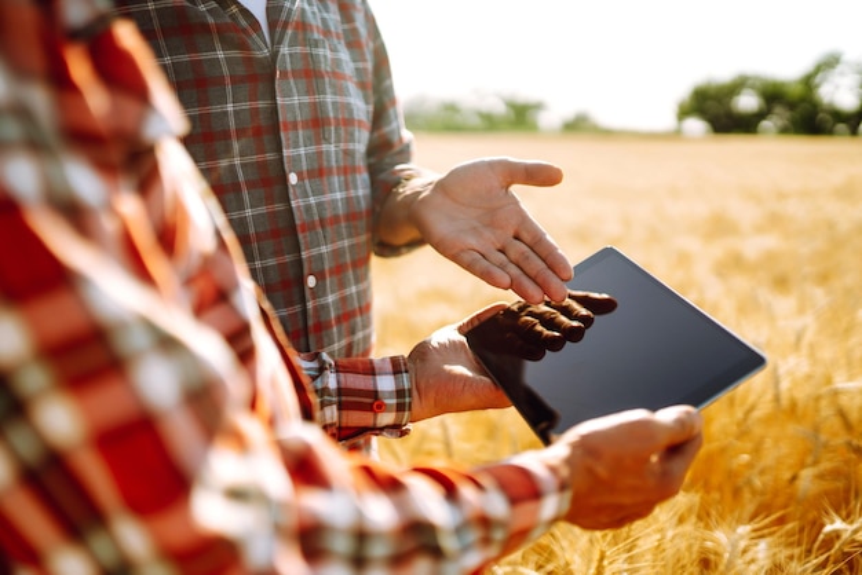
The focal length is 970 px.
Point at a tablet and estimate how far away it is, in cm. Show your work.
Pixel: (623, 354)
Edge pixels: (493, 378), (755, 348)
Size in pixels = sqrt((755 - 493)^2 + (378 - 348)^2) = 264 px
True size ≈ 23.5 cm
Distance = focal length * true size / size in pixels = 970 * 23.5 / 264 = 86.3 cm
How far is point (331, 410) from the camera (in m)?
0.904
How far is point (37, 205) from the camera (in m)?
0.521
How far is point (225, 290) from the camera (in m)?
0.601
